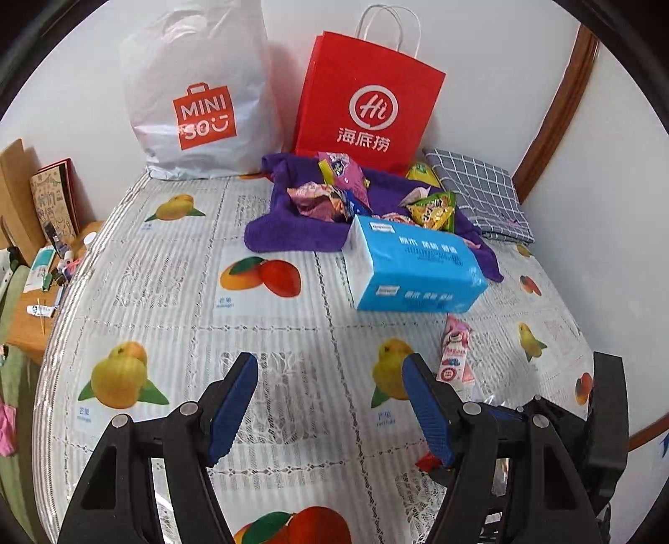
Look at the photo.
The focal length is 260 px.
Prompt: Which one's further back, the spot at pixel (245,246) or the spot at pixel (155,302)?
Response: the spot at pixel (245,246)

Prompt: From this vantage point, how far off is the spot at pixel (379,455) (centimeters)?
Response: 16.6 cm

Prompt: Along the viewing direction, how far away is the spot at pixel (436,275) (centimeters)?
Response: 23.8 cm

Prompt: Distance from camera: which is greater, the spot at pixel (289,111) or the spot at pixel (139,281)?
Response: the spot at pixel (289,111)

